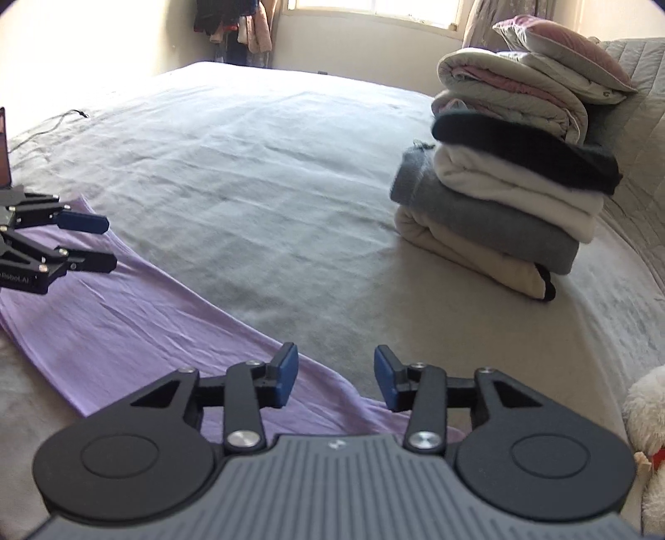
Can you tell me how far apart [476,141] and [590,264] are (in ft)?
0.992

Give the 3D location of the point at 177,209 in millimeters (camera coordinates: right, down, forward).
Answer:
(-185, -78, 324)

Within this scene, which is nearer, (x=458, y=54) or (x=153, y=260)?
(x=153, y=260)

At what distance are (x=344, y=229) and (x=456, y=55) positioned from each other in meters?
0.785

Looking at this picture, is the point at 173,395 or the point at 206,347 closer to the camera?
the point at 173,395

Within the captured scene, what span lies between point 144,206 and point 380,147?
415mm

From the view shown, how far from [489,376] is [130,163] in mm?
556

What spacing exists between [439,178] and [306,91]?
85.4cm

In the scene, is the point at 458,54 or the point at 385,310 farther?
the point at 458,54

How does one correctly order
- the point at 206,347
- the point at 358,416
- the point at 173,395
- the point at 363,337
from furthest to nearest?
the point at 363,337
the point at 206,347
the point at 358,416
the point at 173,395

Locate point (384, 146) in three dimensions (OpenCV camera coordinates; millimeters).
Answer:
(95, -246, 547)

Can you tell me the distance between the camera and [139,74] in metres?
1.560

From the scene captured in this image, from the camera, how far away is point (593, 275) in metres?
0.325

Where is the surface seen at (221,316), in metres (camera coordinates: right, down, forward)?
(-0.085, 0.030, 0.219)

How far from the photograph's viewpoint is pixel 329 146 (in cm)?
51.2

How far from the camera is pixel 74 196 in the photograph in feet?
1.075

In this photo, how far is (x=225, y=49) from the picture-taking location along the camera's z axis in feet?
6.580

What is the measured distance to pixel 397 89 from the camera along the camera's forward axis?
3.943 feet

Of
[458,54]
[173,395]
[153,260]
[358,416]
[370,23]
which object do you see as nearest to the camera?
[173,395]

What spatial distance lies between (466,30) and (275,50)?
5.145 ft

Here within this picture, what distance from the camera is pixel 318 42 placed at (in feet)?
6.528

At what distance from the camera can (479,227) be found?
0.864 feet

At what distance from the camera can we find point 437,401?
7.3 centimetres
